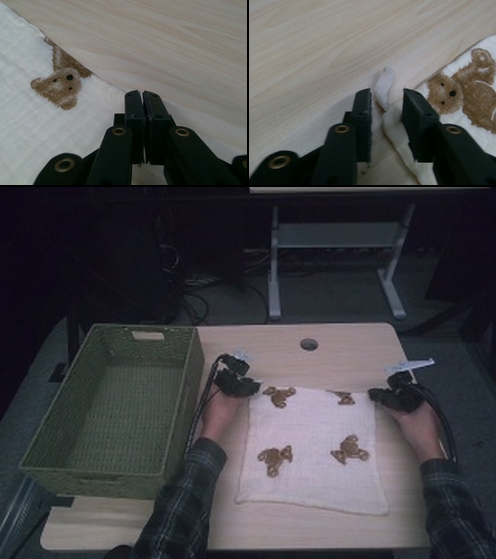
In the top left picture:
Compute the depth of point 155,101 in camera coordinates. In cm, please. Approximately 8.8 centimeters.
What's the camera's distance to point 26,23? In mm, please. About 166 millimeters from the camera.
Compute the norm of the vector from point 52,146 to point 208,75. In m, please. Best guess: 0.126 meters.
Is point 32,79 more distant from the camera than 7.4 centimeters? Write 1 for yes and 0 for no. 1
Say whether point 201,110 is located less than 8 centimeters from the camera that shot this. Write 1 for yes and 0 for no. 0
